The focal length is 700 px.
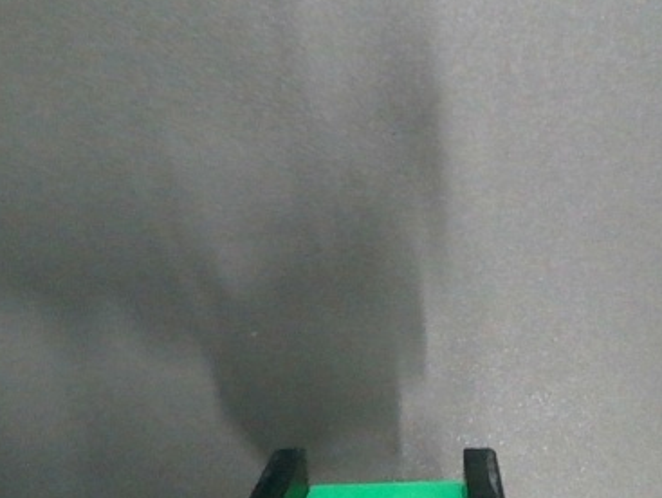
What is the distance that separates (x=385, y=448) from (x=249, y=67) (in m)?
0.106

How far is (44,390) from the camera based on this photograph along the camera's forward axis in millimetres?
188

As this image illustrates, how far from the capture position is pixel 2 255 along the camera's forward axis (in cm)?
18.0

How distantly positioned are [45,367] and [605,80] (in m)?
0.159

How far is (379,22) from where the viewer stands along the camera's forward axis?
167 millimetres

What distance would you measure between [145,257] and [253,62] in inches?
2.15

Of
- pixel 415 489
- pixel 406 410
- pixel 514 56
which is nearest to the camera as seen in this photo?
pixel 415 489

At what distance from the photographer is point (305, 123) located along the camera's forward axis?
0.172m

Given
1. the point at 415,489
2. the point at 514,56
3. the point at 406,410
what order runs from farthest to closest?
1. the point at 406,410
2. the point at 514,56
3. the point at 415,489

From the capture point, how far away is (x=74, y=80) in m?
0.171

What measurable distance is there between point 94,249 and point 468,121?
0.318ft

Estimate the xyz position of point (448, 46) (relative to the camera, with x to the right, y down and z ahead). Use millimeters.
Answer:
(29, -49, 168)

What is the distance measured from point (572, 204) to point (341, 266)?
0.204 feet

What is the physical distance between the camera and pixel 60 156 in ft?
0.573

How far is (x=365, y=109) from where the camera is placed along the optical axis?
6.75 inches

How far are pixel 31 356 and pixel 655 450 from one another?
0.172 m

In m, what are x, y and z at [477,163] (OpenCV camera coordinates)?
(0.037, -0.022, 0.174)

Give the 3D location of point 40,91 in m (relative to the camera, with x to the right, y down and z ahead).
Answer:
(-0.066, -0.036, 0.171)

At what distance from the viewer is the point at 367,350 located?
0.610 feet

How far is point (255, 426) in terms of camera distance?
0.626ft

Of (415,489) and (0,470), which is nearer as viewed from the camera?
(415,489)

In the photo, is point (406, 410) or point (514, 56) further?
point (406, 410)
